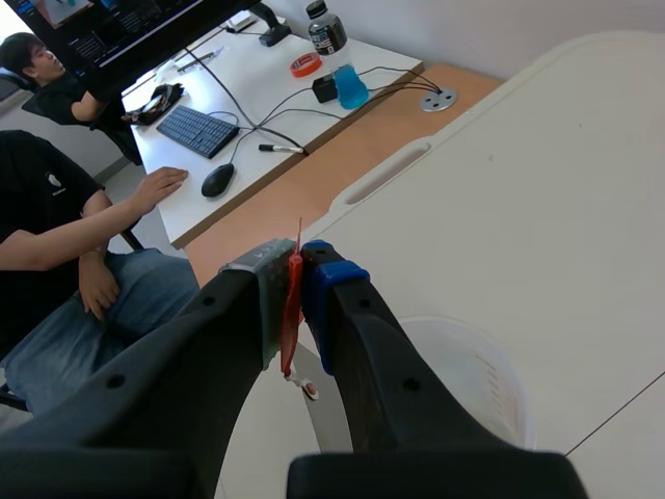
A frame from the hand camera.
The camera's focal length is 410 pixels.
Prompt: the blue solution how wide
Measure in cm.
Response: Roughly 5.8 cm

Prompt: What's the overall length of the blue solution, in cm?
Response: Roughly 9.1 cm

Prompt: Guess how far the bottle is from the lens. Measure in cm.
Response: Roughly 81.6 cm

